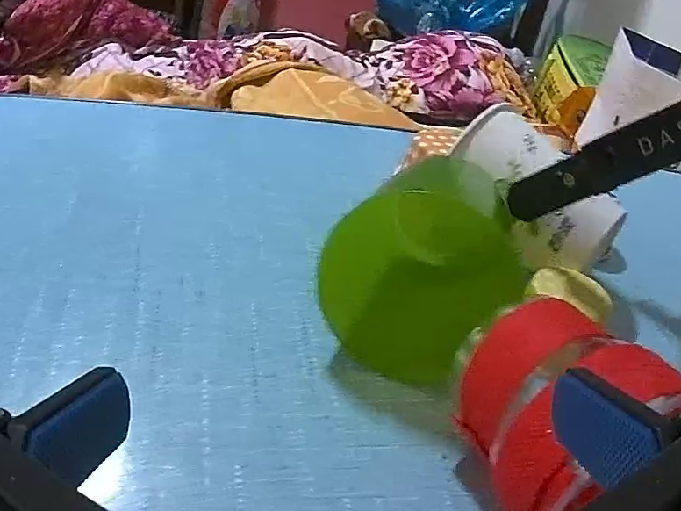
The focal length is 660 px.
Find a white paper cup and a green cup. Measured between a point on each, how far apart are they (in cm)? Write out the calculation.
White paper cup: at (498, 142), depth ≈ 27.5 cm
Green cup: at (419, 265), depth ≈ 21.0 cm
Offset across the image ≈ 6.5 cm
Depth offset = 27.5 − 21.0 = 6.5 cm
Total distance = √(offset across the image² + depth offset²) = √(6.5² + 6.5²) = 9.2 cm
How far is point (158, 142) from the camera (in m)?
0.328
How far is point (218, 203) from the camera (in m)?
0.293
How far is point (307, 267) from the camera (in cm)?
26.8
